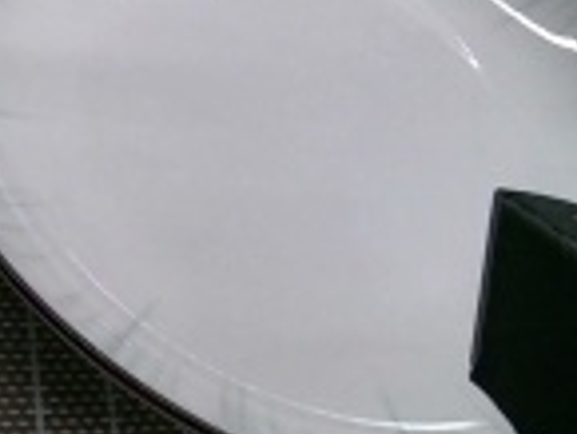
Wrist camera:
Estimate the distance from the camera to the spot at pixel (129,320). Use cm. A rough figure will do.

15

What's the distance between the spot at pixel (515,173) and the spot at pixel (129,320) (cm)? A rough figure will do.

11

Can you tell me whether the spot at pixel (45,308) or the spot at pixel (439,33) is closer to the camera?

spot at pixel (45,308)

Determine whether the spot at pixel (463,404) is positioned farther from the camera than the spot at pixel (483,33). Reply YES or NO.

NO

Distance from camera to the spot at pixel (515,173): does it exceed 28cm? Reply YES or NO.

NO

